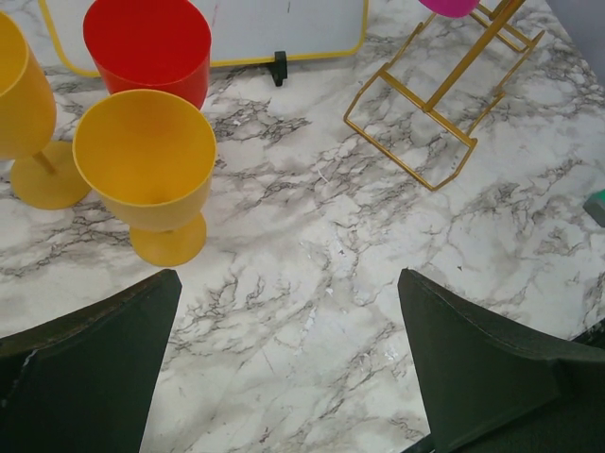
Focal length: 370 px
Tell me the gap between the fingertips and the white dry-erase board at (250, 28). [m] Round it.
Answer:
0.37 metres
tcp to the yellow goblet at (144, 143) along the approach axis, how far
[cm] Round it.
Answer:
14 centimetres
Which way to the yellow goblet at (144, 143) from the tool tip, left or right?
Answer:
left
